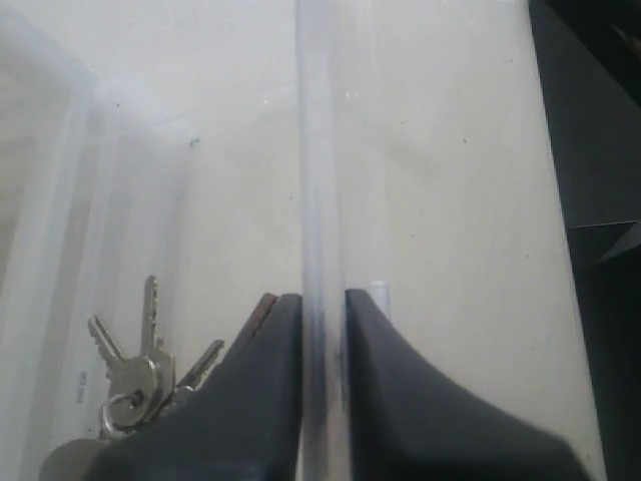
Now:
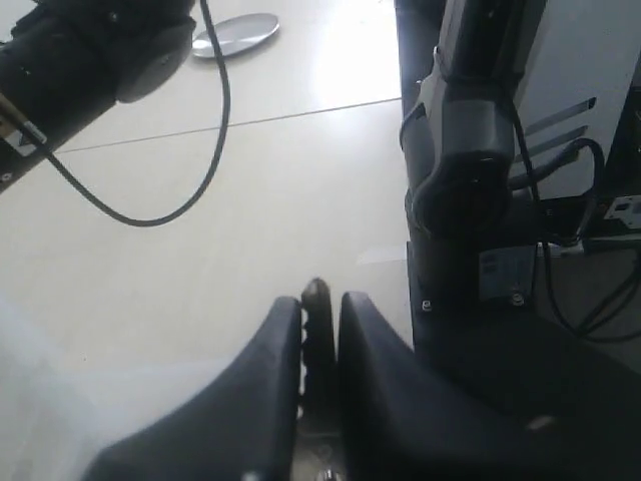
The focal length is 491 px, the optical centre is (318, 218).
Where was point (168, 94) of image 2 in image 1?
out of view
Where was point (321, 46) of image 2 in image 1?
out of view
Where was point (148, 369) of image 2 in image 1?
[172, 75]
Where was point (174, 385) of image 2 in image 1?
[204, 84]
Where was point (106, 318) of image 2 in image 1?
[115, 35]
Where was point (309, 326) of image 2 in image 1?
moved
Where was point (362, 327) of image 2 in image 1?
on the gripper
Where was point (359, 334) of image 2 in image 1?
on the gripper
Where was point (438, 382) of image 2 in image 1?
on the gripper
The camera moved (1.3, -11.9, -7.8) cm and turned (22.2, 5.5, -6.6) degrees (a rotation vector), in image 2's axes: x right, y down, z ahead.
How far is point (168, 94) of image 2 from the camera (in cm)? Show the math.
In image 1: out of view, so can't triangulate
Depth ≈ 96.0 cm
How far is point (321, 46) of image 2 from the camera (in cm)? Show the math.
In image 1: out of view, so can't triangulate
Depth ≈ 94.1 cm
